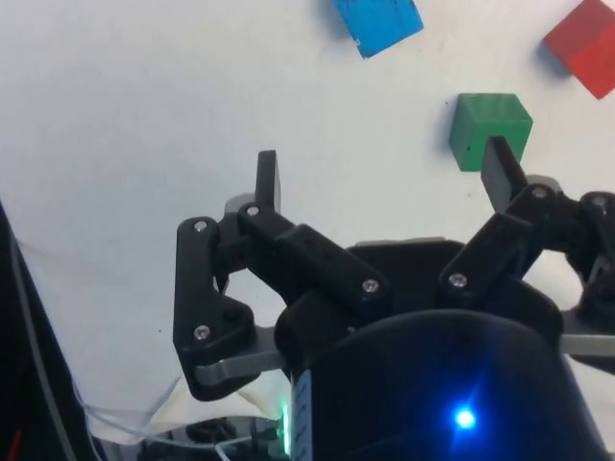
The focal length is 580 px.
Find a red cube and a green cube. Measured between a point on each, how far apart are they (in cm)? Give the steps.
Red cube: at (581, 40), depth: about 44.4 cm
Green cube: at (483, 114), depth: about 48.3 cm
Offset in the image plane: about 7.8 cm
Depth offset = 48.3 - 44.4 = 3.9 cm
Straight-line distance = sqrt(offset in the image plane^2 + depth offset^2) = sqrt(7.8^2 + 3.9^2) = 8.7 cm
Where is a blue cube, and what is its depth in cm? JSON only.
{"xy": [377, 23], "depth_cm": 41.6}
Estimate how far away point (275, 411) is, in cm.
78.1
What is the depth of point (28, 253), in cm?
61.5
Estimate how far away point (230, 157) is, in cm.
54.7
